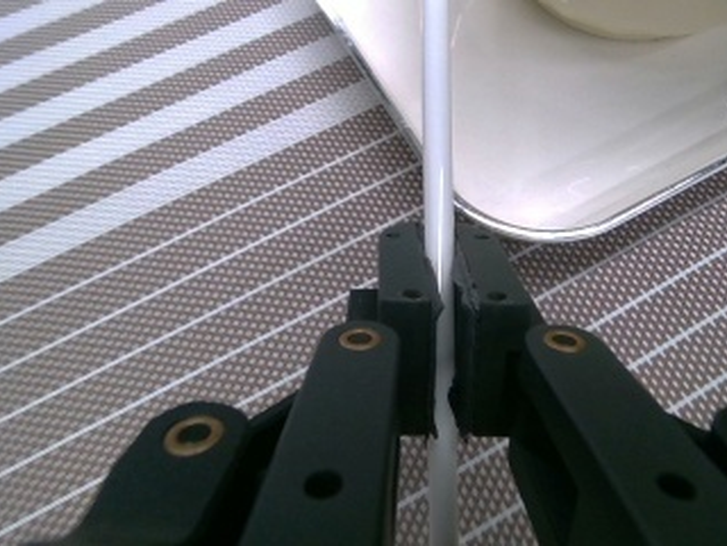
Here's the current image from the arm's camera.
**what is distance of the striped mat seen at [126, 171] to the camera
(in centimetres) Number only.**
15

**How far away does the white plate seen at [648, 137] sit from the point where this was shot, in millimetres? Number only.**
134

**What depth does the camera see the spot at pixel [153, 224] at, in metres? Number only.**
0.15

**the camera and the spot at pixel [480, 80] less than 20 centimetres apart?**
yes

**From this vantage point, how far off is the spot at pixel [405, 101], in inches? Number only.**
6

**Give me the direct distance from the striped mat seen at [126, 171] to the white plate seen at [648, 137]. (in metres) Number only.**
0.15

